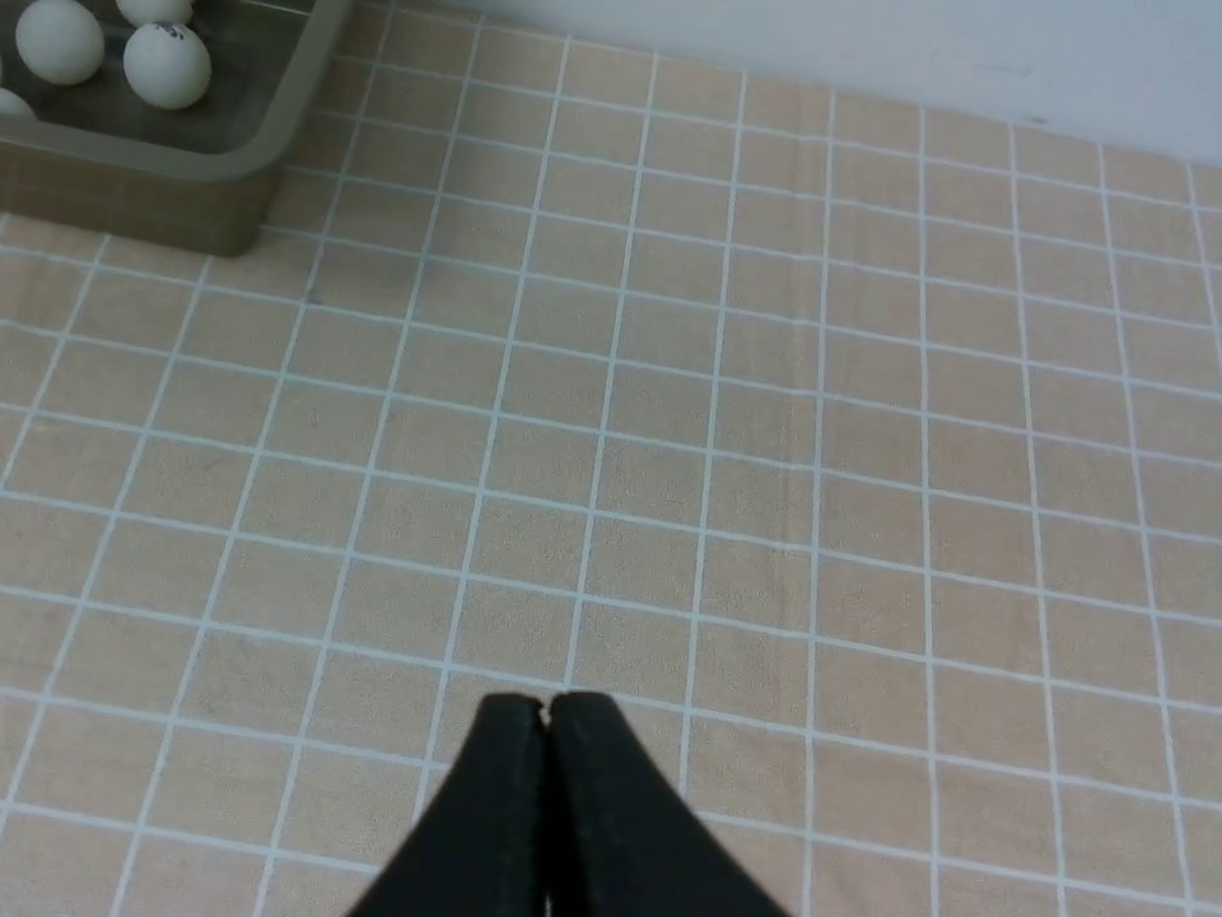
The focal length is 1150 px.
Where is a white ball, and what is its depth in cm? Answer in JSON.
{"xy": [168, 59], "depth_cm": 54.7}
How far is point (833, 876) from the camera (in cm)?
42.7
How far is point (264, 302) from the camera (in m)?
0.527
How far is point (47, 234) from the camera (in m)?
0.534
